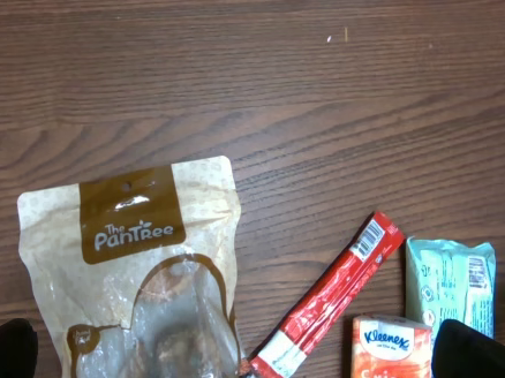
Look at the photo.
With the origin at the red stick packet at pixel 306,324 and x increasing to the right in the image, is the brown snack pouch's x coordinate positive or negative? negative
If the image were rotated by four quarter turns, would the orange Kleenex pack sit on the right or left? right
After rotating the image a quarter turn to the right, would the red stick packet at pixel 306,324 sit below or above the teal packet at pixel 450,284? above
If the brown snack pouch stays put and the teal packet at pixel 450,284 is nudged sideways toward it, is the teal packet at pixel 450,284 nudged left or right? left
